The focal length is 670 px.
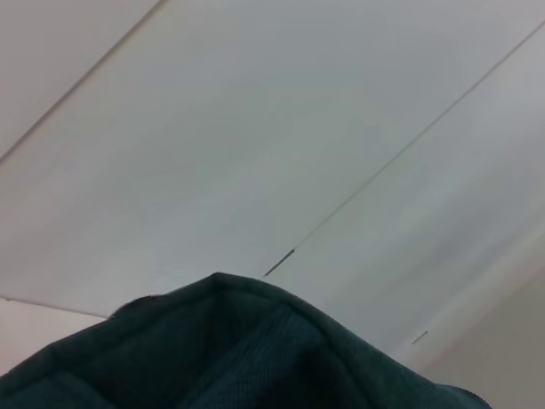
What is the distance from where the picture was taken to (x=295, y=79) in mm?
488

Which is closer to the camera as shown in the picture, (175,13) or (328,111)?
(175,13)

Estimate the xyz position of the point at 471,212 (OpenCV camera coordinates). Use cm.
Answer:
(27.9, 1.1, 94.6)

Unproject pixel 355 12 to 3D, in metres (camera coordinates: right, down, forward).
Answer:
(0.057, -0.133, 0.471)

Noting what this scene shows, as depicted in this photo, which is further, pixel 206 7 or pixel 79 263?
pixel 79 263

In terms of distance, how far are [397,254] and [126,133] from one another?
1.763 feet

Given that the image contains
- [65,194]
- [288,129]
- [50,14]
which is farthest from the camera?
[288,129]

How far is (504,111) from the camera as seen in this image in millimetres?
747

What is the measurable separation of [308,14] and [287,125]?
0.102 m

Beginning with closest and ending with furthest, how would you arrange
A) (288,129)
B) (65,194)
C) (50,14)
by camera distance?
(50,14) → (65,194) → (288,129)

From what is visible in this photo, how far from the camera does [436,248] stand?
3.197 ft

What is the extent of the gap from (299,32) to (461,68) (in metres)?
0.223

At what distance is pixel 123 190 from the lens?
47.6cm

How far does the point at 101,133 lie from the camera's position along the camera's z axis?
42.3cm

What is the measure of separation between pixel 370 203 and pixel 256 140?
240mm

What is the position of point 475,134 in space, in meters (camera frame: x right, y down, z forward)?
(0.225, -0.077, 0.748)

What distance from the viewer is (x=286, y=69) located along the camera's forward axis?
475mm

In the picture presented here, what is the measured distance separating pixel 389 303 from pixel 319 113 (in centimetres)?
57.0

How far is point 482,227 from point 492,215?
0.091 ft

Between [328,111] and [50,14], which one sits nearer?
[50,14]

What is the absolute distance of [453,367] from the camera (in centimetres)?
161.8

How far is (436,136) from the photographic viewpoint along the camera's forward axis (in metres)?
0.694

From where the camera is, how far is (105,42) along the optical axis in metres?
0.374
